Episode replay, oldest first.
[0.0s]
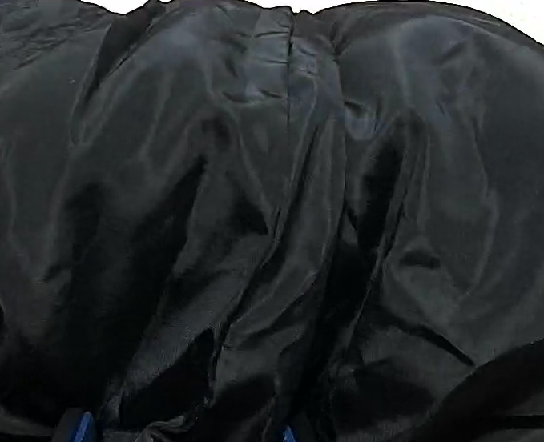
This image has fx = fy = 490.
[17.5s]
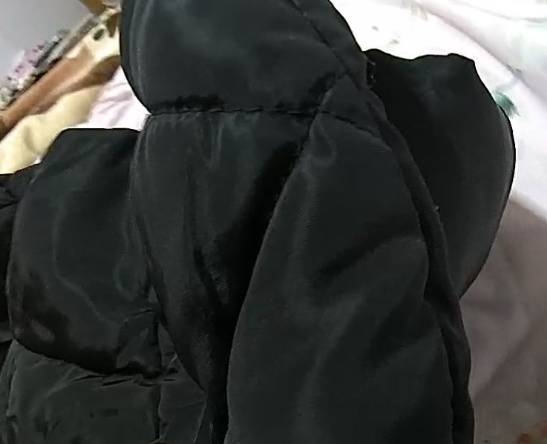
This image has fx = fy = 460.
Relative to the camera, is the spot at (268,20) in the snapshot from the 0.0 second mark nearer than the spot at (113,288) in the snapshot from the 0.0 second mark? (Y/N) N.
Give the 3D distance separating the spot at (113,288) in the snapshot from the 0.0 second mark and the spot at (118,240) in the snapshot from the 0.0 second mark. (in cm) About 1.0 centimetres apart.
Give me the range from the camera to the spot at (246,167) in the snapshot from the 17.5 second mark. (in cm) I'd estimate 8.2 centimetres.
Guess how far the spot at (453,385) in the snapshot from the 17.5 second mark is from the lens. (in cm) The spot at (453,385) in the snapshot from the 17.5 second mark sits about 6.6 centimetres away.
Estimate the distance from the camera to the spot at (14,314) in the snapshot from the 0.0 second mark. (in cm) 9.5 centimetres, roughly.
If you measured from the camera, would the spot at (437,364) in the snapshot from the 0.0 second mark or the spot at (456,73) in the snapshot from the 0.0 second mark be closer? That's the spot at (437,364) in the snapshot from the 0.0 second mark.
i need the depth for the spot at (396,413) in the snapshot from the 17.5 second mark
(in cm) Depth: 6.0 centimetres.
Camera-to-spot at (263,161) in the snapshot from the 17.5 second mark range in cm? Estimated at 8.1 centimetres.
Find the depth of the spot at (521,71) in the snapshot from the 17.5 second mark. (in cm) About 25.8 centimetres from the camera.
